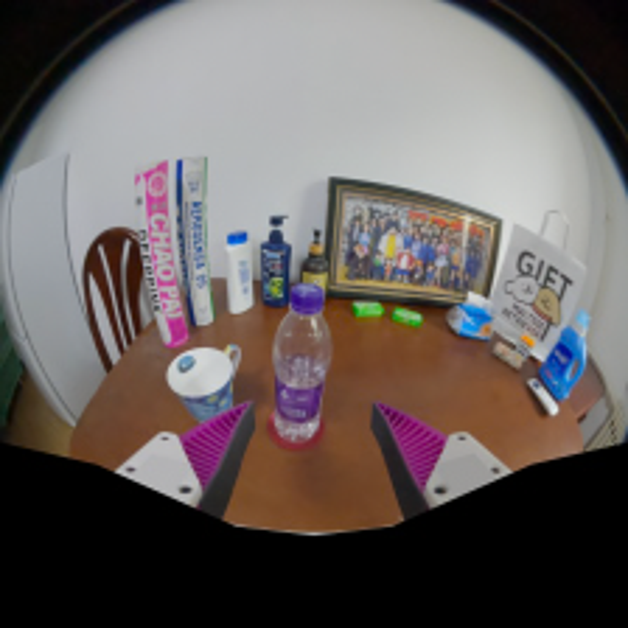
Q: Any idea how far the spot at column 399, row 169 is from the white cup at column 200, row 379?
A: 74.0 cm
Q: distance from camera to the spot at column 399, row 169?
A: 61.7 cm
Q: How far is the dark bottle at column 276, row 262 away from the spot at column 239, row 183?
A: 29.6 cm
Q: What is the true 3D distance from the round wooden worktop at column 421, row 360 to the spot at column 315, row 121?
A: 70.0 cm
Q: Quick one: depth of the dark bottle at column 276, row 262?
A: 58.5 cm
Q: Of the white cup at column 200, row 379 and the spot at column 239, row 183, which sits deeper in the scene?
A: the spot at column 239, row 183
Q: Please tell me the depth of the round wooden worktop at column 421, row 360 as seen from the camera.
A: 50.8 cm
